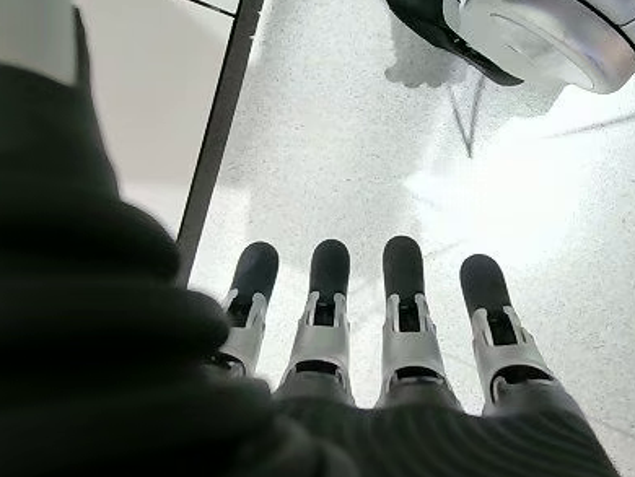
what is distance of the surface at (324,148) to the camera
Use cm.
58.9
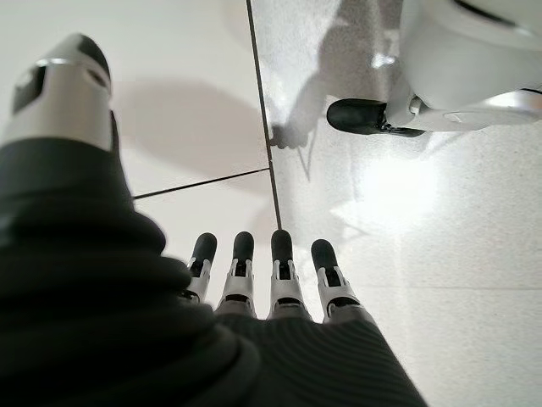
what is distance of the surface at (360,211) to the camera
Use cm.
57.8
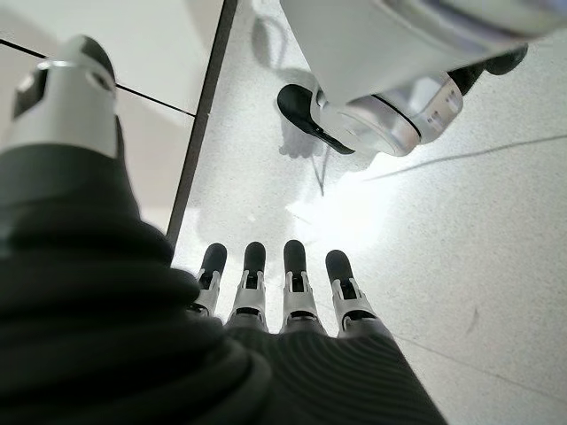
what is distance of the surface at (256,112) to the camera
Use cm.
56.7
